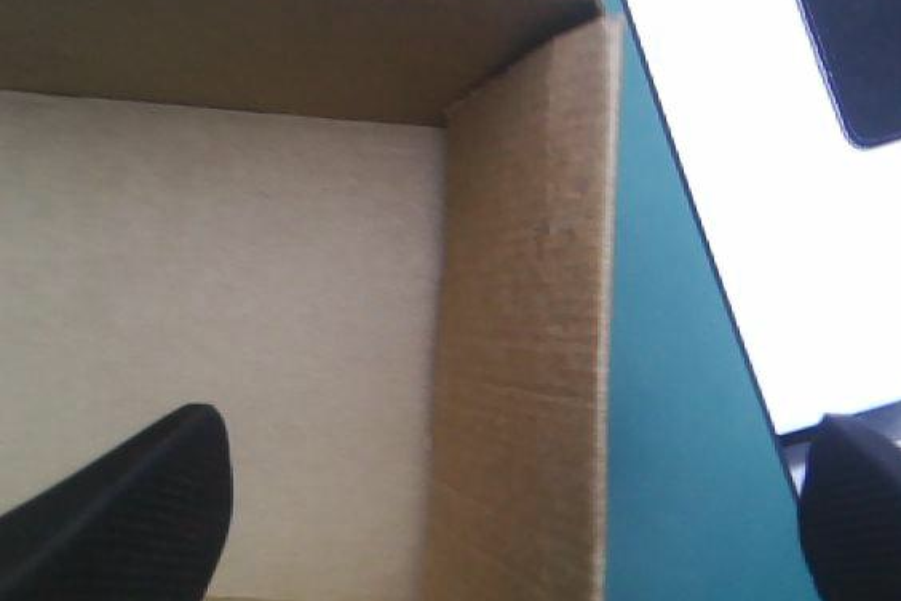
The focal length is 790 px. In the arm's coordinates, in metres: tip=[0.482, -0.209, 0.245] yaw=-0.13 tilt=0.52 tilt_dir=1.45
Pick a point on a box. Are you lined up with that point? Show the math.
Box: at (307, 206)
Where the gripper would land: (510, 416)
Gap right in the image: about -0.077 m
Gap up in the image: about 0.075 m
Image right, in the arm's axes = (cos(yaw), sin(yaw)) = (cos(-0.13), sin(-0.13)) = (0.992, -0.130)
Image up, in the arm's axes = (-sin(yaw), cos(yaw)) = (0.130, 0.992)
Move = gap right * image right + gap up * image up = -0.077 * (0.992, -0.130) + 0.075 * (0.130, 0.992) = (-0.067, 0.084) m
New position = tip + move = (0.482, -0.209) + (-0.067, 0.084) = (0.415, -0.125) m
Distance to move = sqrt((-0.067)^2 + 0.084^2) = 0.107 m
Lined up (within 0.02 m)? 0.107 >= 0.02, so no
